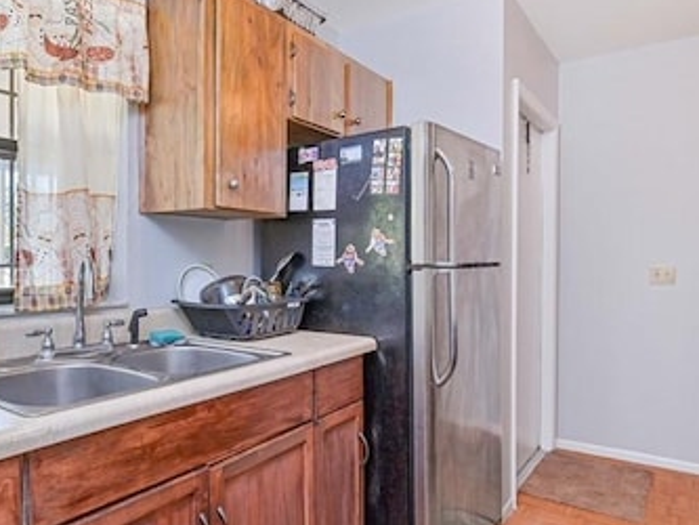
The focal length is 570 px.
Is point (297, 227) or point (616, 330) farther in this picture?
point (616, 330)

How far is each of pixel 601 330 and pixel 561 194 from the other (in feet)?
2.85

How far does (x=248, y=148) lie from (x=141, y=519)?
1276 mm

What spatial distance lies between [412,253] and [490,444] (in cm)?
99

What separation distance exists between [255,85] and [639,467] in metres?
3.10

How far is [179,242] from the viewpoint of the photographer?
212cm

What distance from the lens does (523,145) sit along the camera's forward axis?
11.3 feet

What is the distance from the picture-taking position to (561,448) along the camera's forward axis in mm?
3868

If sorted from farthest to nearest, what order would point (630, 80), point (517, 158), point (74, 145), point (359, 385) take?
1. point (630, 80)
2. point (517, 158)
3. point (359, 385)
4. point (74, 145)

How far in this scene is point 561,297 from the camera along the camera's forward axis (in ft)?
12.8

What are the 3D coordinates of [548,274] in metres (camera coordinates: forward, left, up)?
(3.77, -1.17, -0.07)

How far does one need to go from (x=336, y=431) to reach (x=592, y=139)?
2772 mm

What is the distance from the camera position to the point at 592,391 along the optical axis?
12.5 feet

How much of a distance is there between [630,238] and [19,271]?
134 inches

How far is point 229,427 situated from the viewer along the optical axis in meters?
1.39

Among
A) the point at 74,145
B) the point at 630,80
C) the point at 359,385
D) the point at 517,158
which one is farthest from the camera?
the point at 630,80

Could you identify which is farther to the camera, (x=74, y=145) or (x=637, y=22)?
(x=637, y=22)

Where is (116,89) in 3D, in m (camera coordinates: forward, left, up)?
(1.77, 0.77, 0.57)

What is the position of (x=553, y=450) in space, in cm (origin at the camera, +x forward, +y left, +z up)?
(384, -122, -117)

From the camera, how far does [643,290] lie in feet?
12.2

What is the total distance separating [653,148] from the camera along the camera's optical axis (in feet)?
12.1

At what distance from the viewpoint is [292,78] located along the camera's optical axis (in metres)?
2.24
